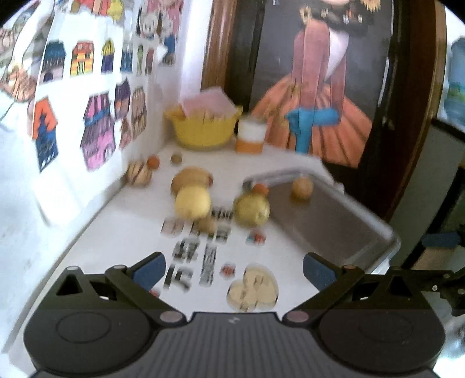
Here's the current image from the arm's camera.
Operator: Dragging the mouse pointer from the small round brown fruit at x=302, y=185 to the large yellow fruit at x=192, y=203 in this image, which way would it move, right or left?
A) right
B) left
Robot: B
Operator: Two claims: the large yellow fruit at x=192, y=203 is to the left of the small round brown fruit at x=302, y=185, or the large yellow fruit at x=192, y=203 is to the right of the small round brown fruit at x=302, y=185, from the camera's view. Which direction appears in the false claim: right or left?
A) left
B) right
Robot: B
